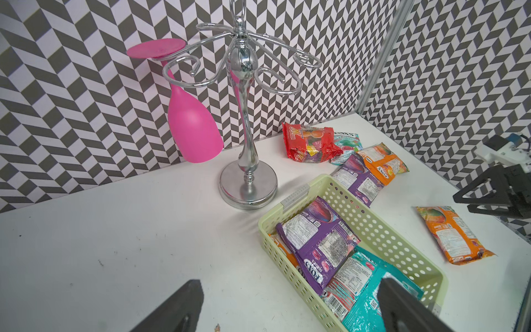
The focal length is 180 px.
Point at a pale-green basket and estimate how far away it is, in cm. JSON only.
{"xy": [382, 240], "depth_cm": 38.4}
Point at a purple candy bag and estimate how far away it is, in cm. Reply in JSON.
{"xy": [316, 234], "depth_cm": 37.6}
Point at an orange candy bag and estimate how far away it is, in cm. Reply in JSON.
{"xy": [461, 247], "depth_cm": 44.6}
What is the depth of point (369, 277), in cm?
35.5
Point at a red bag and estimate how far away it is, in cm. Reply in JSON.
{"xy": [310, 147], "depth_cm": 54.4}
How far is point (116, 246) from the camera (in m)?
0.355
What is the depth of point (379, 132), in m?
0.771
